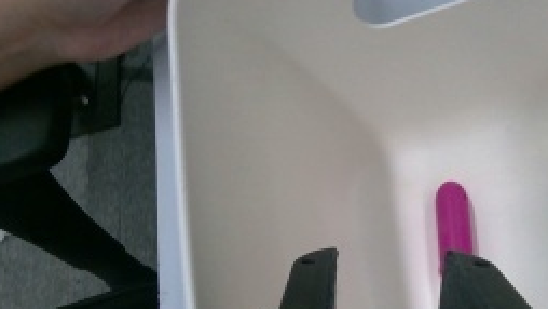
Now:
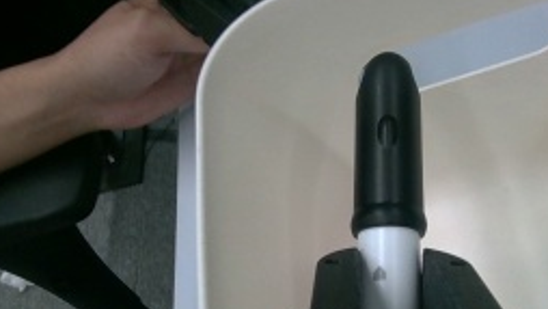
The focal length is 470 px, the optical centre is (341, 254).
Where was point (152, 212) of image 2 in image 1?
[132, 157]
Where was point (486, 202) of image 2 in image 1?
[490, 140]
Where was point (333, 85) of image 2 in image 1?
[327, 4]
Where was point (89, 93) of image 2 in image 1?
[49, 19]
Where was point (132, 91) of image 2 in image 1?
[99, 17]
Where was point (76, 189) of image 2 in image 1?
[44, 131]
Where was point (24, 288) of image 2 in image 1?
[3, 238]
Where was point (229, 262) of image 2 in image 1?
[217, 208]
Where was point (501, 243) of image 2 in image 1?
[506, 184]
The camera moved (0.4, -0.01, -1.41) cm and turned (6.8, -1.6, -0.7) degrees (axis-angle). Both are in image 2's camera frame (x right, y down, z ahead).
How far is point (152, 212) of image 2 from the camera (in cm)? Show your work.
Same point in image 1: (132, 157)
Lens distortion: small
With the camera's turn undone = (132, 157) rotated by (-6.8, 1.6, 0.7) degrees = (152, 212)
Disparity in x = 152 - 152 = 0 px, too small to triangulate
Depth by eye: about 119.8 cm
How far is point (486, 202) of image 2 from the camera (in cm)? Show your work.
Same point in image 1: (490, 140)
Lens distortion: small
With the camera's turn undone = (490, 140) rotated by (-6.8, 1.6, 0.7) degrees = (502, 199)
Disparity in x = 502 - 486 = 16 px
Pixels from centre = 502 - 341 = 161 px
Depth = (focal length * move right - pixels from centre * move ahead) / disparity = (470 * 0.4 - 161 * (-1.41)) / 16 = (188 - (-227.01)) / 16 = 415.01 / 16 = 25.9 cm
